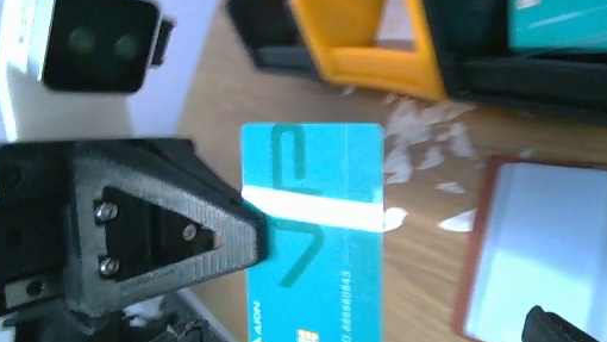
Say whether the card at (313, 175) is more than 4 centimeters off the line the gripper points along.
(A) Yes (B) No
B

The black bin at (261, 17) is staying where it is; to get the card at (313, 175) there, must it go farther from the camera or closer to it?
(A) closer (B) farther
B

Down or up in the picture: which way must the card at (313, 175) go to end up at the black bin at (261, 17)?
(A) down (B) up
B

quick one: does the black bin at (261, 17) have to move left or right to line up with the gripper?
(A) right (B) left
A

